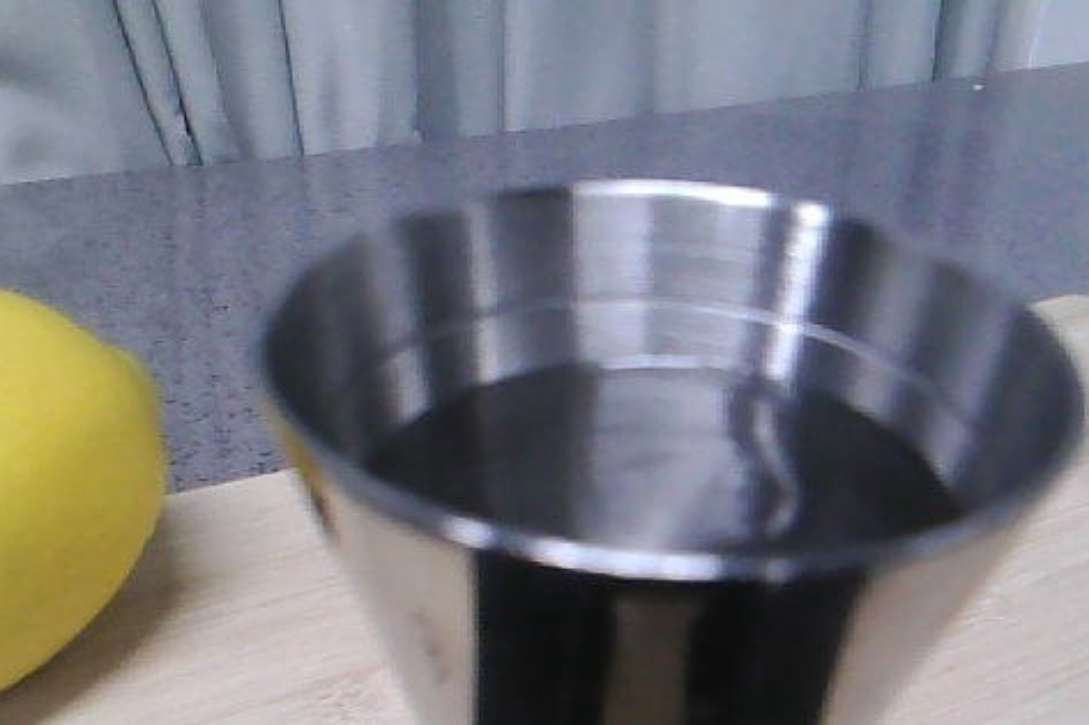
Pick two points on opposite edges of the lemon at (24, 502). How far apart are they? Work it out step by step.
Physical span ~ 6.5 cm
Edge pixels: (24, 295), (24, 677)
Apparent span = 677 - 295 = 382 px
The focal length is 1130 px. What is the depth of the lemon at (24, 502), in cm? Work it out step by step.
Distance from the camera = focal length * physical span / apparent span = 1130 * 6.5 / 382 = 19.2 cm
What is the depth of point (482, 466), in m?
0.09
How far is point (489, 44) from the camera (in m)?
0.59
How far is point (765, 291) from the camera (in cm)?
9.3
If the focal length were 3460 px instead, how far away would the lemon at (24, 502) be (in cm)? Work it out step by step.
Distance from the camera = focal length * physical span / apparent span = 3460 * 6.5 / 382 = 58.9 cm
